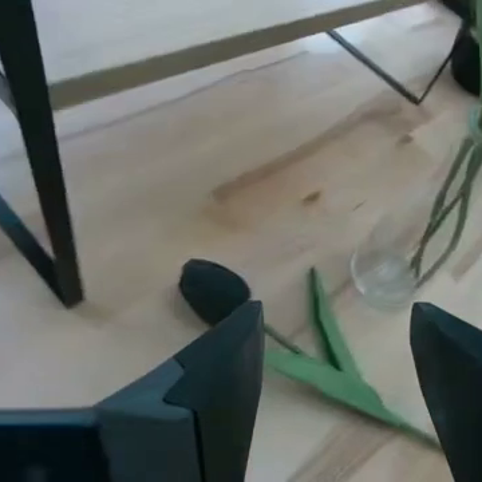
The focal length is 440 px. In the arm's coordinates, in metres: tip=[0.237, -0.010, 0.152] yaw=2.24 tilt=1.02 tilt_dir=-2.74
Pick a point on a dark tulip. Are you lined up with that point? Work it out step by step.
Dark tulip: at (213, 288)
Going straight down, the gripper lands at: (203, 442)
Error right in the image ~ -0.007 m, ignoring height (the point only appears right of the landing spot because of the viewpoint)
Error up in the image ~ 0.086 m
Image right, in the arm's axes = (cos(yaw), sin(yaw)) = (cos(2.24), sin(2.24)) = (-0.620, 0.784)
Image up, in the arm's axes = (-sin(yaw), cos(yaw)) = (-0.784, -0.620)
Move = error right * image right + error up * image up = -0.007 * (-0.620, 0.784) + 0.086 * (-0.784, -0.620) = (-0.063, -0.059) m
Target = tip + move = (0.237, -0.010) + (-0.063, -0.059) = (0.174, -0.069) m
Length of the move = sqrt((-0.063)**2 + (-0.059)**2) = 0.086 m
Lined up (within 0.02 m)? 0.086 >= 0.02, so no
